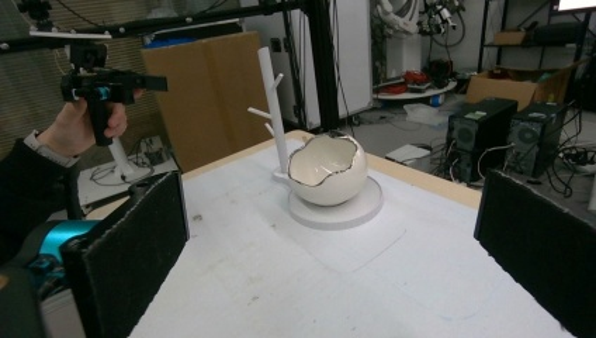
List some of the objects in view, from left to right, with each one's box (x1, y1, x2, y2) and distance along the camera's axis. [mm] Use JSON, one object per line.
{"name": "black metal shelf", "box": [0, 0, 340, 131], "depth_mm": 1452}
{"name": "large cardboard box", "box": [142, 32, 271, 172], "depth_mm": 1991}
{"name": "white ceramic bowl", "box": [288, 131, 368, 206], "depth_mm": 553}
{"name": "black computer tower", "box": [446, 97, 517, 183], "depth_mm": 1526}
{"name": "large cardboard box", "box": [467, 61, 586, 111], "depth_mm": 2069}
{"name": "black computer tower", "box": [506, 103, 566, 177], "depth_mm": 1448}

